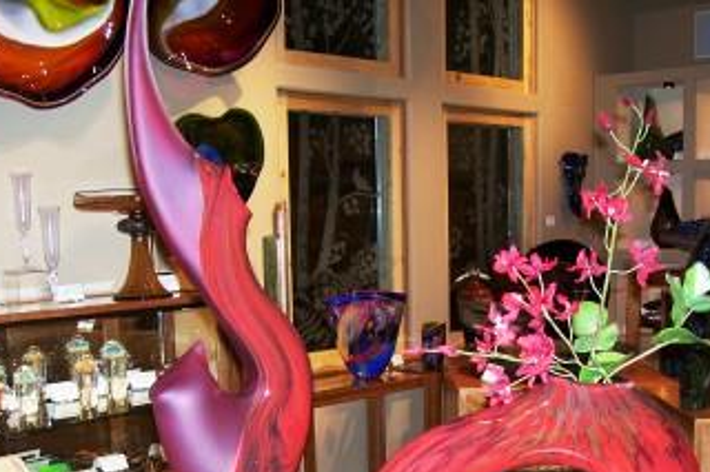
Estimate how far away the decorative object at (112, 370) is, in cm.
275.4
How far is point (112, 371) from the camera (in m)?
2.72
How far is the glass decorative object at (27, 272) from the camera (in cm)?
257.6
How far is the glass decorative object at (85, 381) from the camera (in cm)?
246.5
